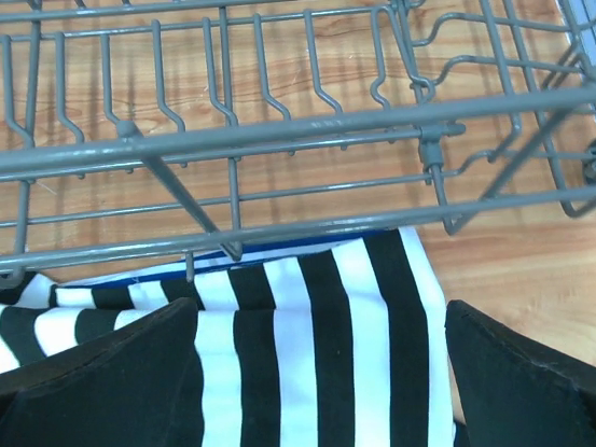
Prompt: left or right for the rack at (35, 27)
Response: Left

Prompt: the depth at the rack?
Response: 9.6 inches

